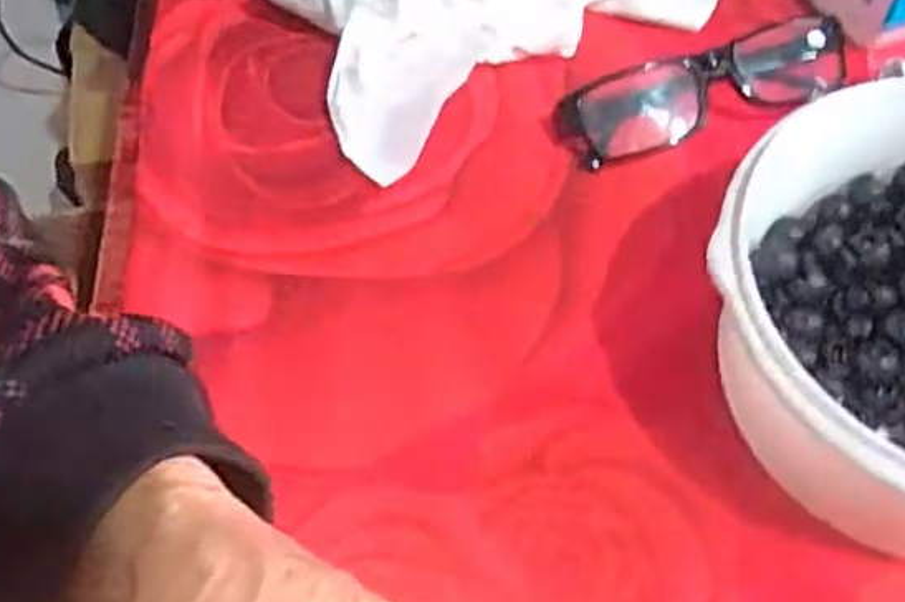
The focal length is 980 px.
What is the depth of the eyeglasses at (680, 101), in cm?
42.5
